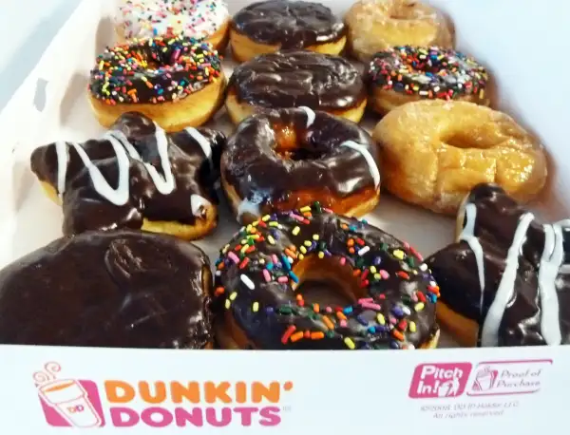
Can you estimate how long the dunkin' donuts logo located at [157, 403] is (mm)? 87 millimeters
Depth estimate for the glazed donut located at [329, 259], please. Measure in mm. 398 millimeters
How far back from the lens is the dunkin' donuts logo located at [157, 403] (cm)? 33.2 centimeters
